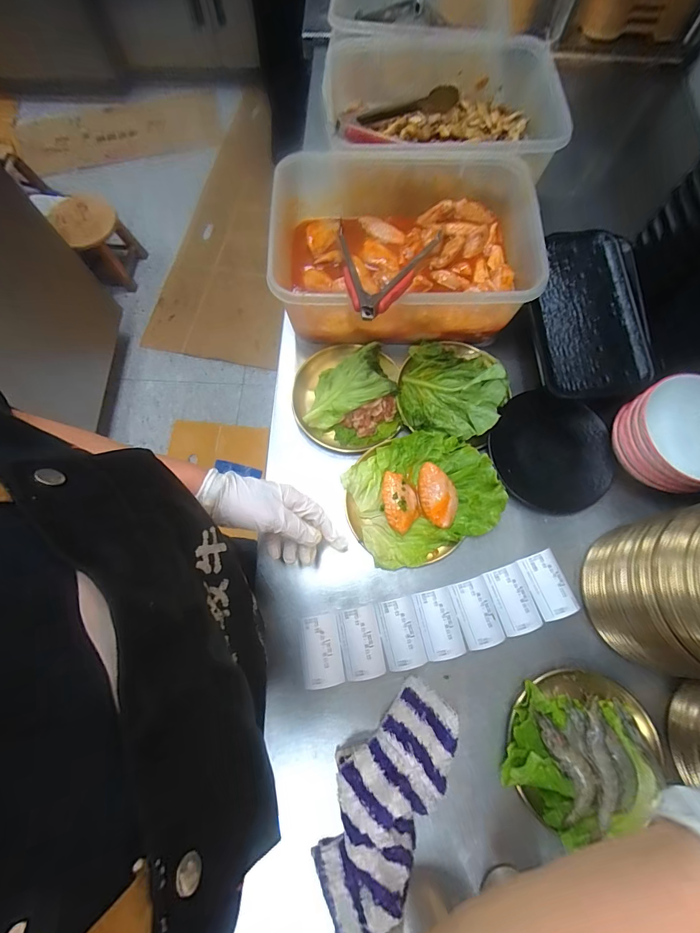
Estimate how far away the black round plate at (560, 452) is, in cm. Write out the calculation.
Edge pixels: (488, 451), (612, 451)
True size ≈ 16.9 cm
Apparent size = 612 - 488 = 124 px
Focal length ≈ 380 px
Distance = focal length * true size / apparent size = 380 * 16.9 / 124 = 51.8 cm
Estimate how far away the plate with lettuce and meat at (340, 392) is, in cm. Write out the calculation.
Edge pixels: (346, 346), (346, 454)
True size ≈ 15.2 cm
Apparent size = 454 - 346 = 108 px
Distance = focal length * true size / apparent size = 380 * 15.2 / 108 = 53.5 cm
